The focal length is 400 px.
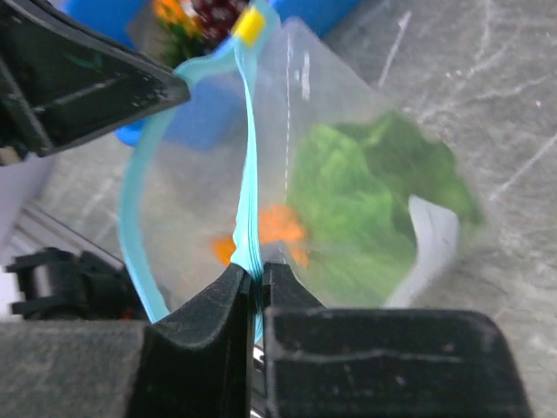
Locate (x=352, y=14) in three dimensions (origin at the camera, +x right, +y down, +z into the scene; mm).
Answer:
(93, -247, 497)

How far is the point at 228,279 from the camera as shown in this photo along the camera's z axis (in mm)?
107

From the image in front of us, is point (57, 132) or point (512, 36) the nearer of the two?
point (57, 132)

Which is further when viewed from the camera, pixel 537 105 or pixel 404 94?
pixel 404 94

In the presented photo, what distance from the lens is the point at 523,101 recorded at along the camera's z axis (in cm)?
39.0

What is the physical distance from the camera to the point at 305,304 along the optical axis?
0.287ft

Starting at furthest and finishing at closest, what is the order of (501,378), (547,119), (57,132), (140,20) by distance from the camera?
1. (140,20)
2. (547,119)
3. (57,132)
4. (501,378)

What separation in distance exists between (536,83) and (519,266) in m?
0.18

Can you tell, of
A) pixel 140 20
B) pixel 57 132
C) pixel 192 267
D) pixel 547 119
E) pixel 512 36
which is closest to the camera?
pixel 57 132

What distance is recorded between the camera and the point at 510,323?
13.92 inches

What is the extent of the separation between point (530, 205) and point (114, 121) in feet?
1.19

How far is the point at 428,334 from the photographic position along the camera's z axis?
1.28 inches

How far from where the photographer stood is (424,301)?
0.39 meters

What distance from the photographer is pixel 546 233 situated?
35.7 centimetres

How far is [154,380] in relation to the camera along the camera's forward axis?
35mm

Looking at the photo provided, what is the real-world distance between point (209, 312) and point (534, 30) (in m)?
0.47

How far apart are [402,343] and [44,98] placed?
8.63 inches

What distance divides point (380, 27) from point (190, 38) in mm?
249

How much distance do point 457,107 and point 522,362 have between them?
25.4 centimetres

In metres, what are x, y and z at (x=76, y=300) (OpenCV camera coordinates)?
(-0.226, 0.102, 0.437)

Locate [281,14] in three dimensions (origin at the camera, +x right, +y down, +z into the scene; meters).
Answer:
(0.003, -0.202, 0.408)

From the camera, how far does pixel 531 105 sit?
15.22 inches

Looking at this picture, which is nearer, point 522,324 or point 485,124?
point 522,324
